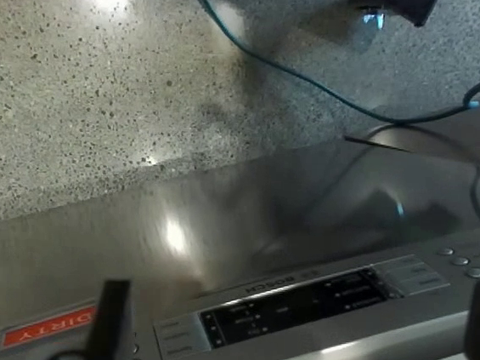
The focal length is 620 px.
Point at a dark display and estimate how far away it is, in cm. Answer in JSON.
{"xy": [272, 313], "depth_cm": 38.5}
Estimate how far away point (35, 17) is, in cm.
101.7
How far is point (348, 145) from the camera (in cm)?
101.0
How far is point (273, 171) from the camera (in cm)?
91.2
